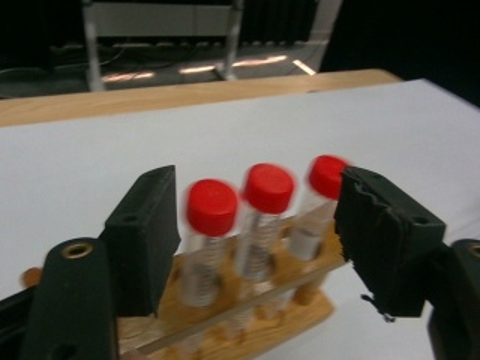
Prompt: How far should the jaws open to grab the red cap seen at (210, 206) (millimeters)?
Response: 17 mm

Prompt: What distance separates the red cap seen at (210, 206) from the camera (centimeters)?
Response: 11.4 cm

